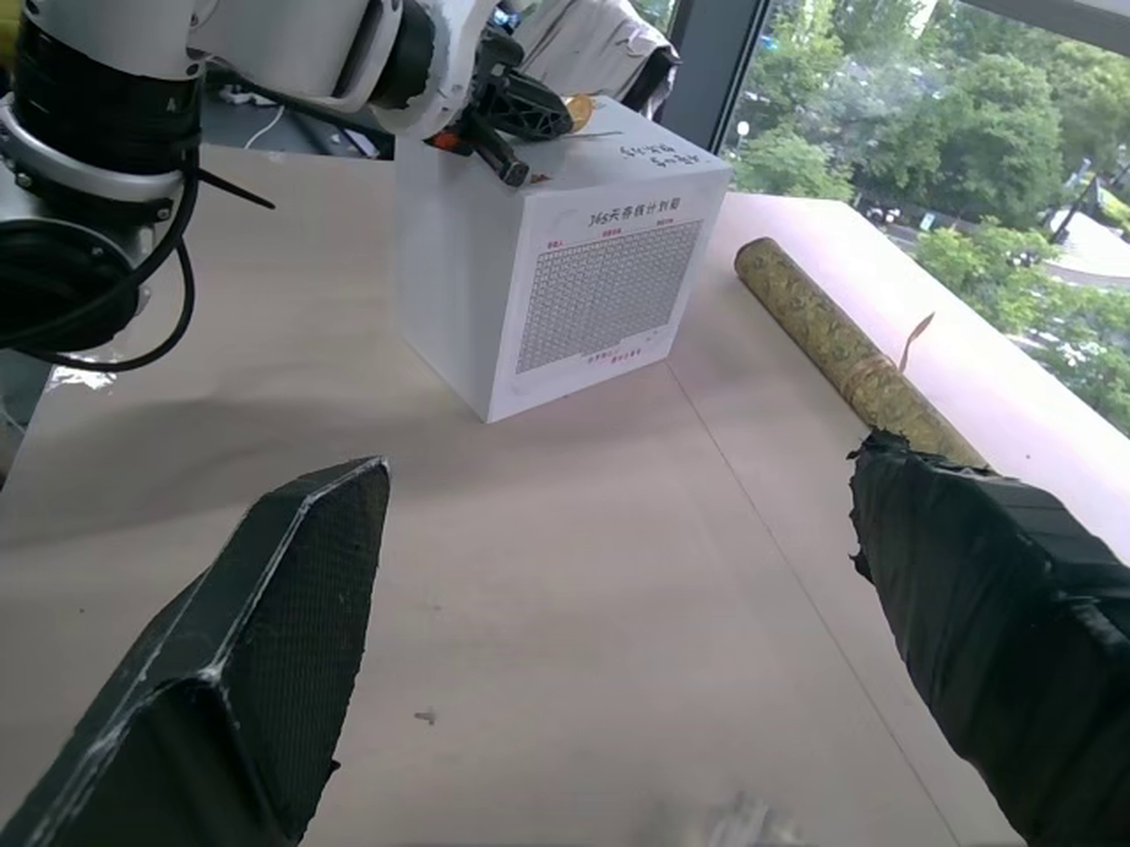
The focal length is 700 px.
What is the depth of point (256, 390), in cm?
39.0
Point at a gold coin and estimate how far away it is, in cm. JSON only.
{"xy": [583, 106], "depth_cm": 41.1}
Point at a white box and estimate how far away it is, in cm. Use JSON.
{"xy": [542, 290], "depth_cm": 37.1}
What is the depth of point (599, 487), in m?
0.387
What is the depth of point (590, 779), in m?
0.267
